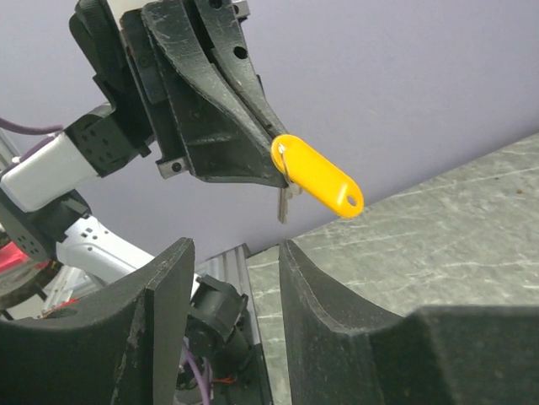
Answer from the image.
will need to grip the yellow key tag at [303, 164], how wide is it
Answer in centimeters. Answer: 1.6cm
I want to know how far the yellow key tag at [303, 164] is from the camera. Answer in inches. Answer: 6.1in
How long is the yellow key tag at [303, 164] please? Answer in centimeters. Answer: 4.8cm
